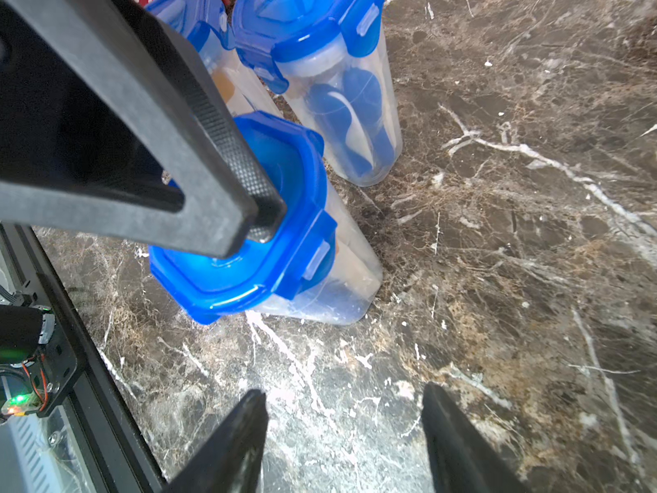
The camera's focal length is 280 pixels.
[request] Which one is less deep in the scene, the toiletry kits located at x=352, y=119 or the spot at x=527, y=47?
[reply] the toiletry kits located at x=352, y=119
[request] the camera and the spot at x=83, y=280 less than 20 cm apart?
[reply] nope
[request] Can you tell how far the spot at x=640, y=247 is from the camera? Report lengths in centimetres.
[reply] about 17.1 cm
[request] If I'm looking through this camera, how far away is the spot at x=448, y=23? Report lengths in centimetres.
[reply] about 28.7 cm
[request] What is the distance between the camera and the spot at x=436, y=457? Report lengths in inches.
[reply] about 3.2 in
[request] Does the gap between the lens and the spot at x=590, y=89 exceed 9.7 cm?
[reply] yep
